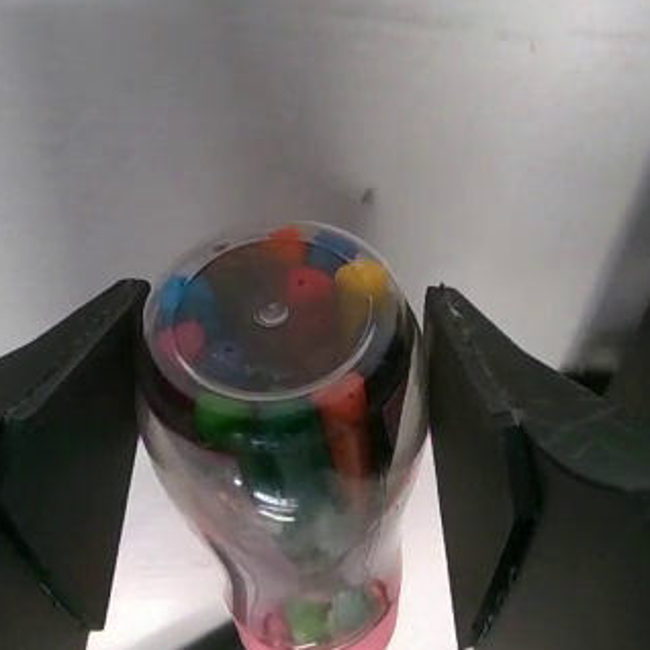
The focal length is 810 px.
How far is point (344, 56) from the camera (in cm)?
15.6
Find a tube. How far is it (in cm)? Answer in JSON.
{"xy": [281, 430], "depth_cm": 11.5}
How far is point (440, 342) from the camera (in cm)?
12.6
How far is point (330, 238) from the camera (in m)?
0.140
